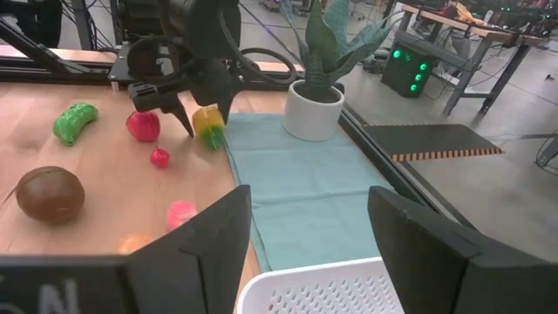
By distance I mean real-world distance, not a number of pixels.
how far is it the spot at (311, 233) to the spot at (207, 197)
Reply in plain English.
13 centimeters
how far is it the red strawberry at (143, 126) to the spot at (542, 157)
Reply in plain English.
324 centimeters
how far is it the spot at (308, 105) to the spot at (209, 287)
Reply in plain English.
41 centimeters
how far is it the spot at (426, 151) to the spot at (536, 99)
Reply in plain English.
248 centimeters
Depth comparison between the red strawberry at (143, 126) and the spot at (536, 99): which is farther? Reply in plain English.
The farther one is the spot at (536, 99).
